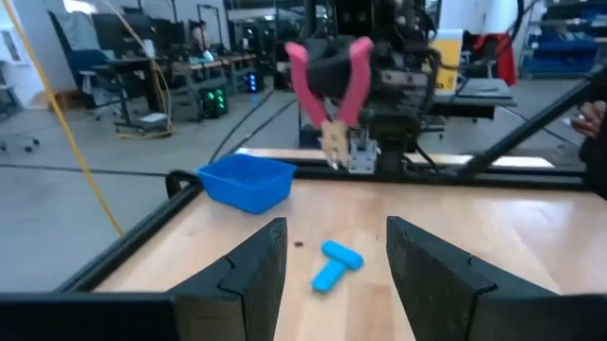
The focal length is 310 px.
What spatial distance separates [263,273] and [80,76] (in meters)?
6.221

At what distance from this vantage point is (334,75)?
25.0 centimetres

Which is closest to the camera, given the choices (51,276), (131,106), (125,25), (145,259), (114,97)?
(145,259)

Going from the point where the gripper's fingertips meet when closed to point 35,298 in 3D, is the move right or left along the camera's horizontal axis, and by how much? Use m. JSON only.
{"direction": "left", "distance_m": 0.042}

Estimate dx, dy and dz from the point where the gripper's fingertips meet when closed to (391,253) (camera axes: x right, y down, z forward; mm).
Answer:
(17, 7, -10)

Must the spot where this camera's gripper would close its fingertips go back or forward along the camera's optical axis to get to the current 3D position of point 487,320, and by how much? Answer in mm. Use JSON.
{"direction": "back", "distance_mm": 55}

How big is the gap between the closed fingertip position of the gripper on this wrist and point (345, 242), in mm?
330

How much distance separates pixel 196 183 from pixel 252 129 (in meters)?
3.530

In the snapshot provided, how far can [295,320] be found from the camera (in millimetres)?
309

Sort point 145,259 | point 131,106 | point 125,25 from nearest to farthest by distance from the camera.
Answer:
point 145,259
point 125,25
point 131,106

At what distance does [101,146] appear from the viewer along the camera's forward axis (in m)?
3.622

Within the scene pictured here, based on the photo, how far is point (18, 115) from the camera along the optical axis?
4.397m

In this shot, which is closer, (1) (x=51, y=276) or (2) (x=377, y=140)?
(2) (x=377, y=140)

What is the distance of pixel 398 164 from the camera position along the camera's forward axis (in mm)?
595

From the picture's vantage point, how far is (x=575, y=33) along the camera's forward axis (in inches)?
185.82

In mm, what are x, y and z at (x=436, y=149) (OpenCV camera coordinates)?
(1284, -240, 3007)

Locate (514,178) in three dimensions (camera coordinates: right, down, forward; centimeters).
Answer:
(38.2, 0.9, 55.8)

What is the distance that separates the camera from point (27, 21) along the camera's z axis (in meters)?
4.444

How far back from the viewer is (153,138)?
3844 mm

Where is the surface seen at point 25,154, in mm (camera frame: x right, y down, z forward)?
(-3192, -213, 3455)

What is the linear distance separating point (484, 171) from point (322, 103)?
1.528 feet

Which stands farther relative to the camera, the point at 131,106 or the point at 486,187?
the point at 131,106

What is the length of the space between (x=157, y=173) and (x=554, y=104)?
290.5 cm

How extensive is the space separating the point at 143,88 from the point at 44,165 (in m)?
1.628

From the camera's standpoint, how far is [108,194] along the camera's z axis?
2.479 metres

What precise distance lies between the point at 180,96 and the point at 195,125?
1.796 feet

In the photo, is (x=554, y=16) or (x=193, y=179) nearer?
(x=193, y=179)
